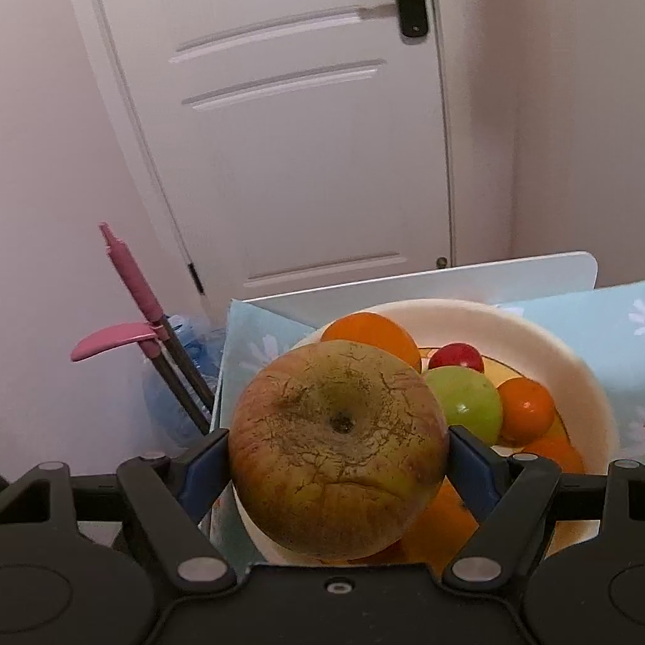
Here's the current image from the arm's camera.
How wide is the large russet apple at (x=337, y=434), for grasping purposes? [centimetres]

6.2 centimetres

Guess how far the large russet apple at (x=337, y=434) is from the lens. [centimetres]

12.3 centimetres

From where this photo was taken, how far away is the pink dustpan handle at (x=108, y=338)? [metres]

0.443 metres

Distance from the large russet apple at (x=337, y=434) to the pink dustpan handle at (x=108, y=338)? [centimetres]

39.9 centimetres

